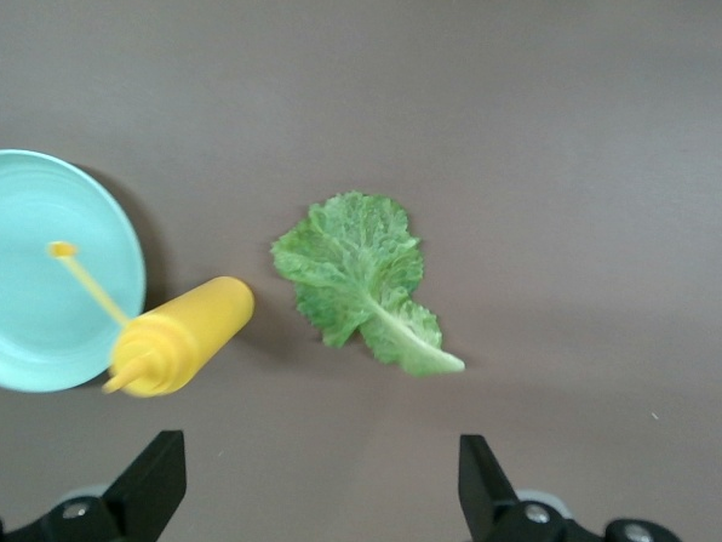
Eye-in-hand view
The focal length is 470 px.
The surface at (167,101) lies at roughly 37.7 cm from the camera.
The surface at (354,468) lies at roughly 41.7 cm from the camera.
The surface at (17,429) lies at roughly 42.5 cm from the camera.
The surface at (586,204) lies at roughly 37.7 cm from the camera.
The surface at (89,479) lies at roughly 42.9 cm from the camera.
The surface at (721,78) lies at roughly 36.1 cm from the camera.
